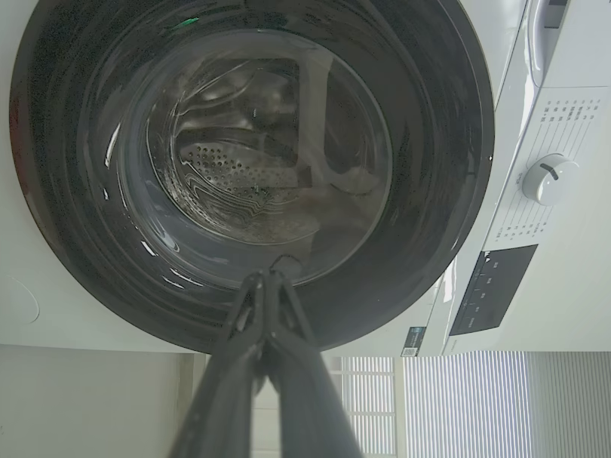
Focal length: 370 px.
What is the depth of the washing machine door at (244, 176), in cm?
39.0
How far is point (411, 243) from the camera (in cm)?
42.7
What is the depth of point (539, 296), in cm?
55.2
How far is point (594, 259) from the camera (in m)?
0.514
